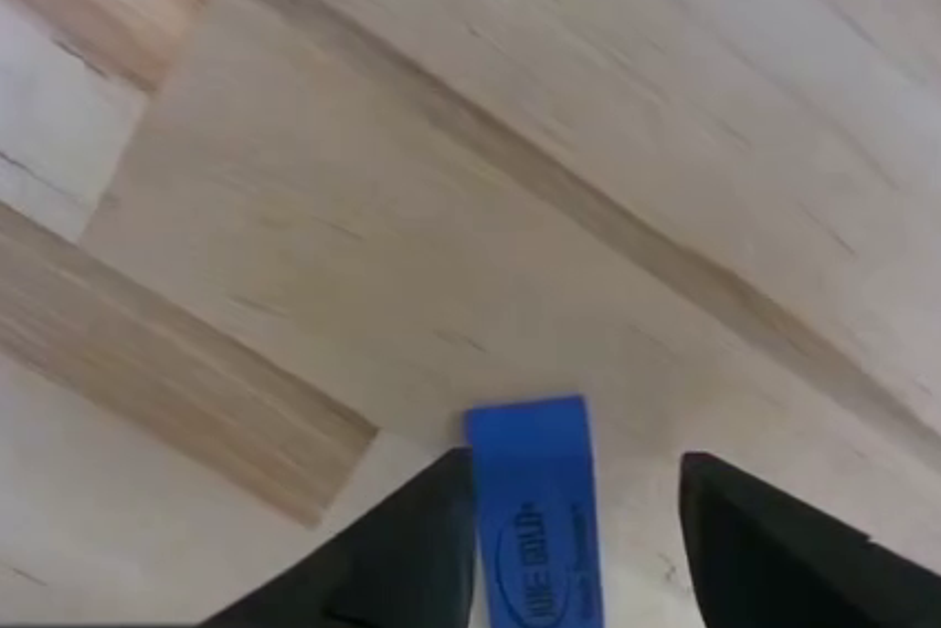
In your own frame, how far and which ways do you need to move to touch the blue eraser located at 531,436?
Looks like 0.7 centimetres left, 0.5 centimetres up and 0.5 centimetres forward.
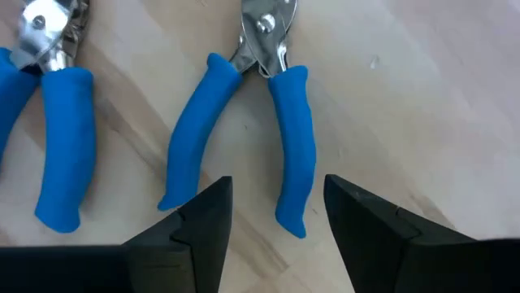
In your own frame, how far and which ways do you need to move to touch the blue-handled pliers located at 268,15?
Looks like 0.6 centimetres left, 6.8 centimetres up and 3.5 centimetres forward.
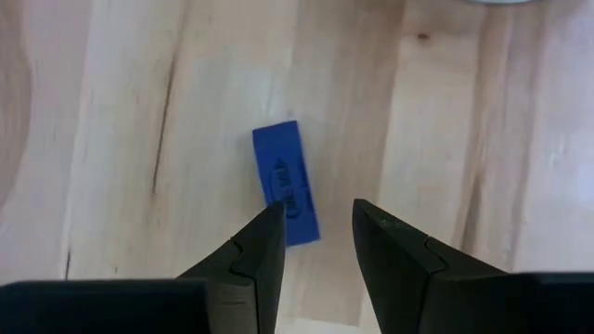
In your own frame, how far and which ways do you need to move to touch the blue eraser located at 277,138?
Looks like 1.7 centimetres left, 2.5 centimetres up and 1.6 centimetres forward.
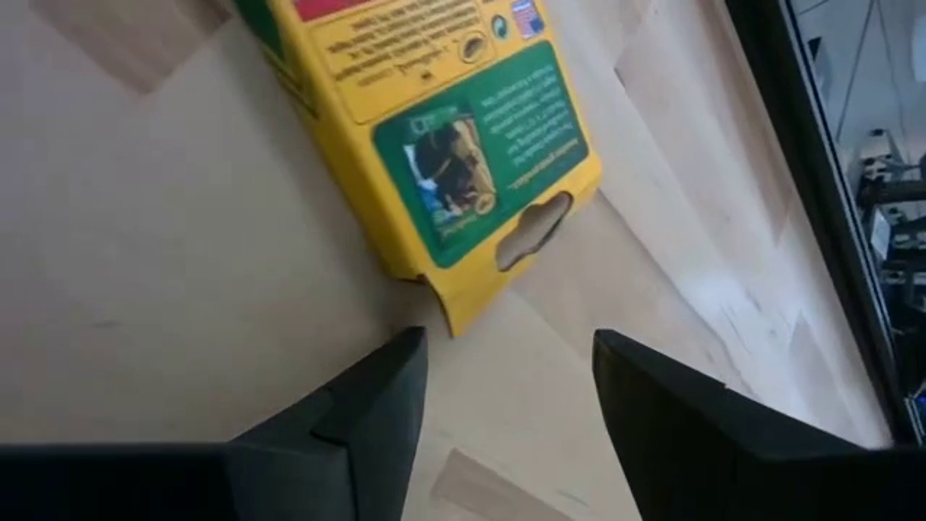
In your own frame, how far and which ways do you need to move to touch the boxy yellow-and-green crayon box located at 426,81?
Looks like 1.9 centimetres left, 5.8 centimetres up and 1.1 centimetres forward.
